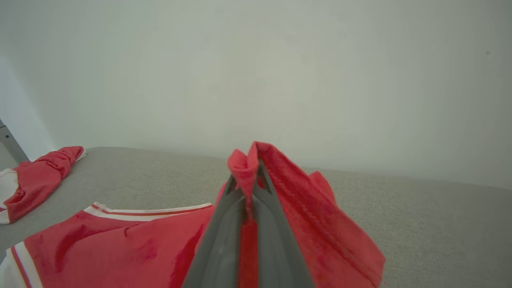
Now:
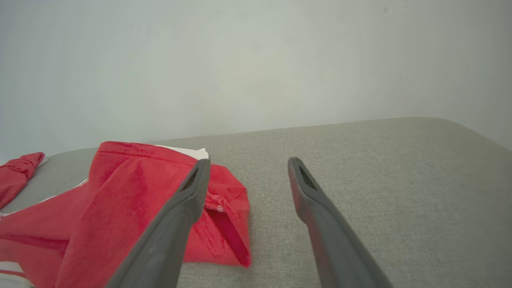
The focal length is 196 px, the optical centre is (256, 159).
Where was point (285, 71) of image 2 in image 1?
[348, 100]
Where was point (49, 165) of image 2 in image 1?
[85, 163]
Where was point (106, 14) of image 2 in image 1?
[164, 14]
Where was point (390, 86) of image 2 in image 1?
[474, 137]
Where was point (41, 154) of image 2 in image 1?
[80, 149]
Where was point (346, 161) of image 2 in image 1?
[429, 251]
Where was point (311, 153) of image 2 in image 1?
[380, 226]
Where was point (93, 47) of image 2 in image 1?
[146, 46]
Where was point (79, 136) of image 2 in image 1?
[119, 129]
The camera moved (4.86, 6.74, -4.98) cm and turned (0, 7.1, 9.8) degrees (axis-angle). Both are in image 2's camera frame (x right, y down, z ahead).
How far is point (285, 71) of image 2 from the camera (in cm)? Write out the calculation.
Match in image 1: (348, 100)
Lens distortion: small
Without the rotation = (348, 100) rotated by (0, -7.1, -9.8) degrees = (309, 91)
Parallax in x = 309 - 285 = 24 px
Pixels from centre = 309 - 256 = 53 px
Depth = (focal length * move right - pixels from centre * move ahead) / parallax = (196 * 4.86 - 53 * (-4.98)) / 24 = (952.56 - (-263.94)) / 24 = 1216.5 / 24 = 50.7 cm
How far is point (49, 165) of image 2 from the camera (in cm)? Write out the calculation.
Match in image 1: (85, 163)
Lens distortion: too large to triangulate
Estimated depth: about 44.5 cm
